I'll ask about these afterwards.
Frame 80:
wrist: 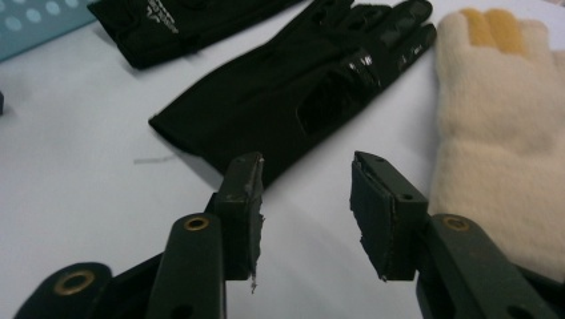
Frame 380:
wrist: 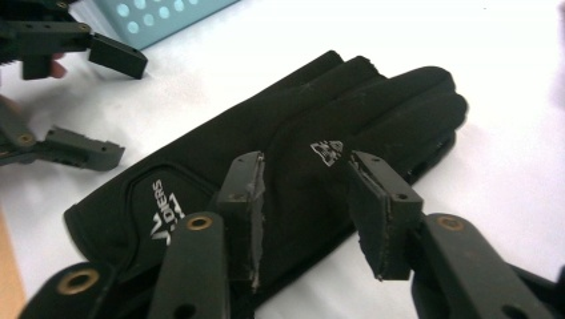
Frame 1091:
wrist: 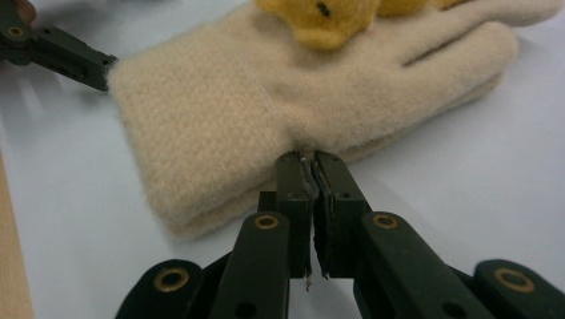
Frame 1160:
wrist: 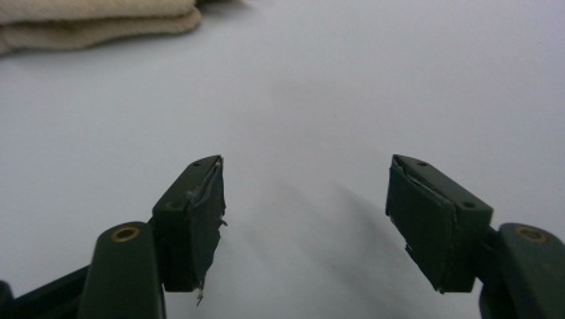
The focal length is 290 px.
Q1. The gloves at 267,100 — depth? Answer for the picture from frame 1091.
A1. 9.6cm

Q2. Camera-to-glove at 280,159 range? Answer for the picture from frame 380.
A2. 15.6cm

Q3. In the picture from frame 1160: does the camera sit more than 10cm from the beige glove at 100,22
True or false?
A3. True

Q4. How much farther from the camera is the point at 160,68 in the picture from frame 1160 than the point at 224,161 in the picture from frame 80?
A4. 4.0cm

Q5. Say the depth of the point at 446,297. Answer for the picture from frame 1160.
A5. 11.4cm

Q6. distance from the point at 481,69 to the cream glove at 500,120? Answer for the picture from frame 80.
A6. 3.8cm

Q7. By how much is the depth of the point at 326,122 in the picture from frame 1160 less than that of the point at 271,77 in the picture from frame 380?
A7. 5.8cm

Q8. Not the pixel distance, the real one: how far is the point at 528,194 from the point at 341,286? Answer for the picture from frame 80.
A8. 9.3cm

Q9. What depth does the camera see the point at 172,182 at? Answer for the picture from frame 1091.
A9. 8.8cm

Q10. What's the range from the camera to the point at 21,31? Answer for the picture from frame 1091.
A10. 14.1cm

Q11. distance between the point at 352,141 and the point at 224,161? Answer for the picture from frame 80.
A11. 7.7cm

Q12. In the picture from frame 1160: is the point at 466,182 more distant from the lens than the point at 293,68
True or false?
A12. False

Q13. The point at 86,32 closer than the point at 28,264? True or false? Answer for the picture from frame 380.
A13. False

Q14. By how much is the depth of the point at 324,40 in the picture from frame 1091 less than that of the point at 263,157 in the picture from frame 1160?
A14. 5.1cm

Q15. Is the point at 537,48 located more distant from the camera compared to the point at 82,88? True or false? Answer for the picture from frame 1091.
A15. False

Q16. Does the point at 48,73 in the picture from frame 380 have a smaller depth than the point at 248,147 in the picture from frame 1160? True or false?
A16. False

